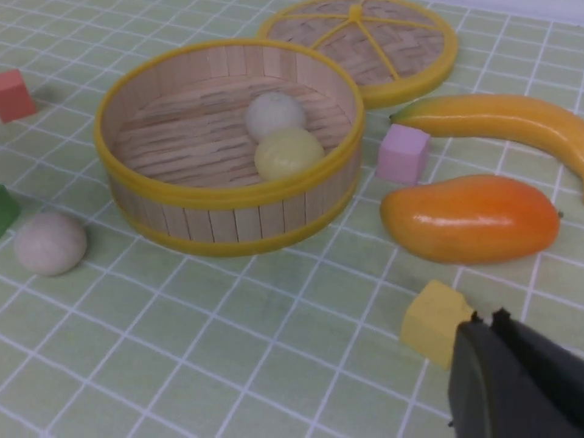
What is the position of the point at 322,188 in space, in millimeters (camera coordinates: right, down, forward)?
(23, -23, 418)

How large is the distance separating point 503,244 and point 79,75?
495 millimetres

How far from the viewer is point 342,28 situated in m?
0.609

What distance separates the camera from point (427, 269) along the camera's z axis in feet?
1.362

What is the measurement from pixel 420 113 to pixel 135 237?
0.910ft

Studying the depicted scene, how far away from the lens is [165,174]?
46.1 centimetres

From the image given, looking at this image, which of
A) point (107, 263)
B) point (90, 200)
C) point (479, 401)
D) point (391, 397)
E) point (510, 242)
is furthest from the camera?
point (90, 200)

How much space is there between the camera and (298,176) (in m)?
0.395

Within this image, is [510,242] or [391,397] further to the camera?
[510,242]

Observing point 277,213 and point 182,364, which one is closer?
point 182,364

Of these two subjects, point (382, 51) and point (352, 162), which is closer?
point (352, 162)

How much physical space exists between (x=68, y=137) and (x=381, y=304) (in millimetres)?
354

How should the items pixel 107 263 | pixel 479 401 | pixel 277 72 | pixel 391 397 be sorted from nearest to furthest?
pixel 479 401, pixel 391 397, pixel 107 263, pixel 277 72

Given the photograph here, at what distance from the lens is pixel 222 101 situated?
1.745 feet

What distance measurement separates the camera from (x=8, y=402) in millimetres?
349

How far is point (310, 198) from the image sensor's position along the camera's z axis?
414mm

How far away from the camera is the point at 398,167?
47.1 cm

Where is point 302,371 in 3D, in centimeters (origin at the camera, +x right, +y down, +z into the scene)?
(0.7, 9.9, 35.9)

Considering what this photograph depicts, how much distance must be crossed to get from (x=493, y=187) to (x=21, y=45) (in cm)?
59.6

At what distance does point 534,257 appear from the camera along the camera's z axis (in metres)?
0.422

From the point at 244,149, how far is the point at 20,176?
8.40 inches

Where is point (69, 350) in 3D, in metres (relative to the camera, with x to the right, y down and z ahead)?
(-0.153, 0.090, 0.375)

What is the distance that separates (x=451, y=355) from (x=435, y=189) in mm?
122
